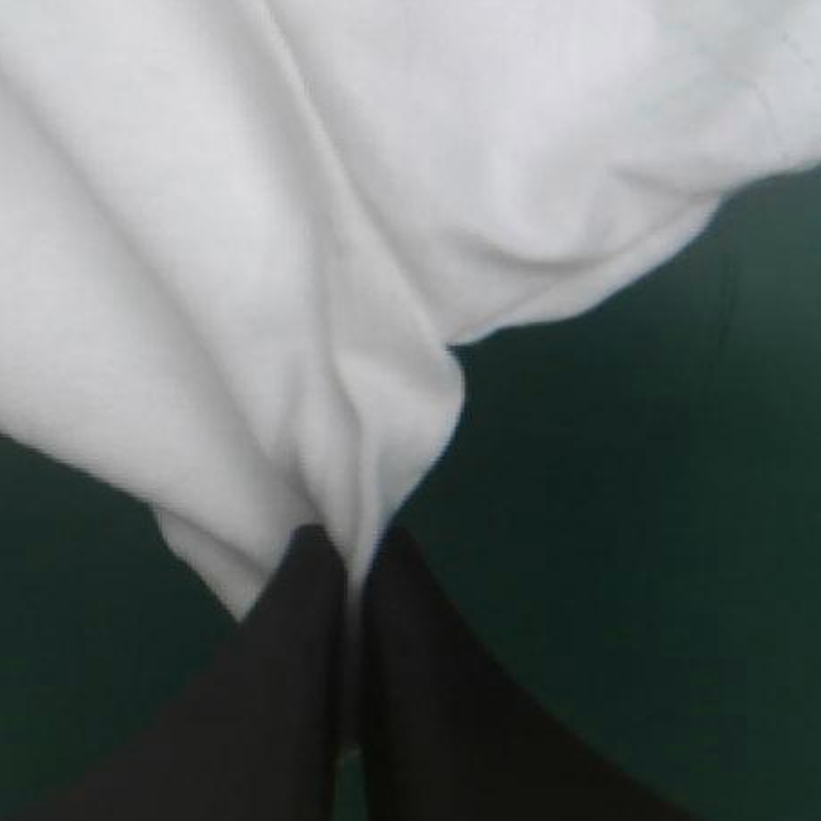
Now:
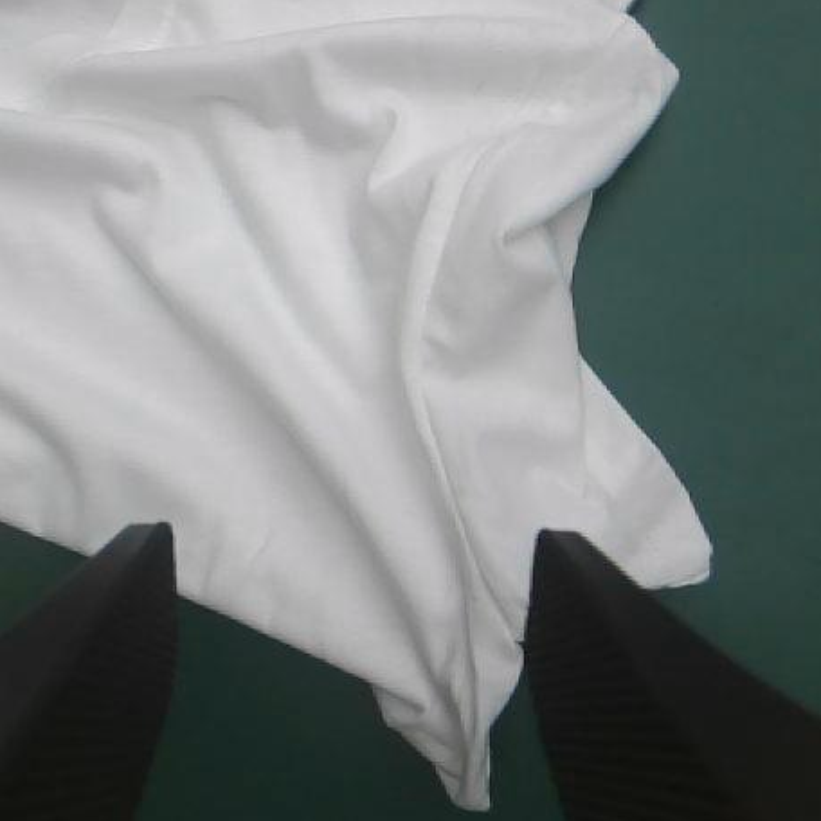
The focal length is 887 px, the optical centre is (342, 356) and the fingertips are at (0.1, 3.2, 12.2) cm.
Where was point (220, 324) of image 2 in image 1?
out of view
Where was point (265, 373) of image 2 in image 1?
out of view
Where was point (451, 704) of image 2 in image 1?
[303, 508]
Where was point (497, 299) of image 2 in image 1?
out of view
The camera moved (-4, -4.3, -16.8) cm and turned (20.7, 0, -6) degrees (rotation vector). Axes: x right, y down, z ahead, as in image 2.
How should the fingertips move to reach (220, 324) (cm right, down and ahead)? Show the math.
Same point in image 1: out of view, so can't triangulate
Depth by eye ≈ 32.6 cm
Right of the camera = (x − centre x) × depth / focal length = (220 − 342) × 32.6 / 887 = -4.5 cm
Down from the camera = (y − centre y) × depth / focal length = (324 − 356) × 32.6 / 887 = -1.2 cm
Offset = (right, down, depth) − fingertips = (-4.5, -1.2, 32.6) − (0.1, 3.2, 12.2) = (-4.6, -4.4, 20.4) cm
Would closing now pinch that exact spot? no
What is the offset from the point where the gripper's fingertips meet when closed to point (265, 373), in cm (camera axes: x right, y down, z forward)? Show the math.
Same point in image 1: out of view, so can't triangulate
Depth by eye ≈ 31.8 cm
Right of the camera = (x − centre x) × depth / focal length = (265 − 342) × 31.8 / 887 = -2.8 cm
Down from the camera = (y − centre y) × depth / focal length = (373 − 356) × 31.8 / 887 = 0.6 cm
Offset = (right, down, depth) − fingertips = (-2.8, 0.6, 31.8) − (0.1, 3.2, 12.2) = (-2.9, -2.6, 19.6) cm
Would closing now pinch that exact spot? no
